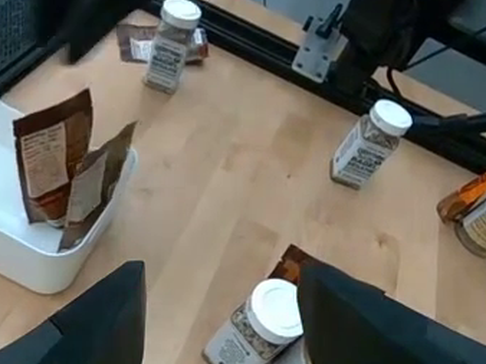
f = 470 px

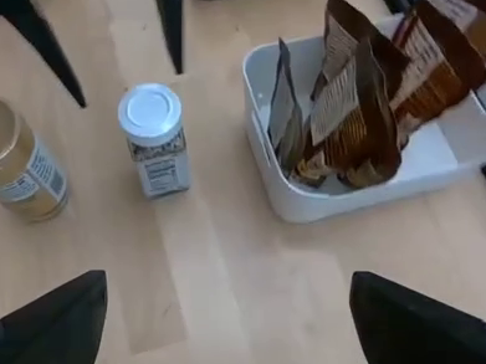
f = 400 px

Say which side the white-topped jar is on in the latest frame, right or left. left
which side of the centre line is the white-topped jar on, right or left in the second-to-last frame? right
